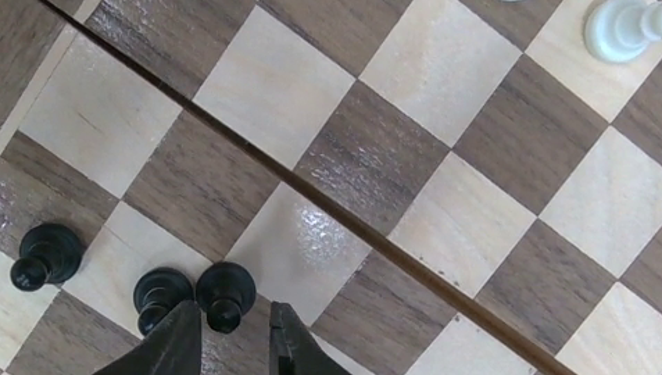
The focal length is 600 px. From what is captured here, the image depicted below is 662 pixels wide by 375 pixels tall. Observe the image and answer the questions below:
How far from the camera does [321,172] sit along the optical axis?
155 mm

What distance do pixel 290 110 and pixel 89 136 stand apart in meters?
0.05

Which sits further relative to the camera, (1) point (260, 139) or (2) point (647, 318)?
(2) point (647, 318)

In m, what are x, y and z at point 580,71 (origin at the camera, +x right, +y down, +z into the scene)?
(0.063, -0.029, 0.163)

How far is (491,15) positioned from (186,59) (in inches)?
3.00

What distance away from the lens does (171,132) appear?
14.8 centimetres

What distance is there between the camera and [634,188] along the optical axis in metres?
0.17

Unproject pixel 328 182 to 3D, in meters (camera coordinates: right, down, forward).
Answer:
(-0.001, -0.001, 0.156)

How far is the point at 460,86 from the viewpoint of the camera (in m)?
0.16

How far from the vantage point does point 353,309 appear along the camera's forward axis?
0.16 m

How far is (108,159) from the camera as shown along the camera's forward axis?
0.15m

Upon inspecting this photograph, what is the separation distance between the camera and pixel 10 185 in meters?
0.14

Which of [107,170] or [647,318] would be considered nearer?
[107,170]

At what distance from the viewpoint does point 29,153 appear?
0.469 feet

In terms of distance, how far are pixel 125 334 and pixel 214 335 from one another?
24mm

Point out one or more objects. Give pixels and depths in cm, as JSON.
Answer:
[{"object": "black pawn", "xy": [228, 286], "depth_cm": 14.9}]

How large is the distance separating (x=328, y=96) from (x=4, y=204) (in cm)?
8.7
